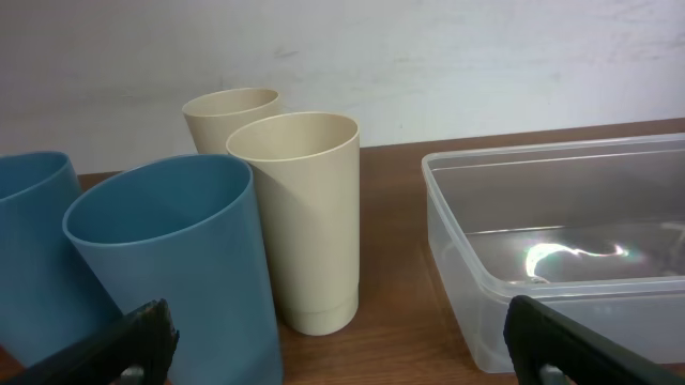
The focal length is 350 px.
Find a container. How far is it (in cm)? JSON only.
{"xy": [298, 148], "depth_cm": 29.1}
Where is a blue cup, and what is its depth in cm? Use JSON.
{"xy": [165, 244], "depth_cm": 15.9}
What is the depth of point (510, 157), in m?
0.35
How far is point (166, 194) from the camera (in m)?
0.24
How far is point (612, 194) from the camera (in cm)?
36.8
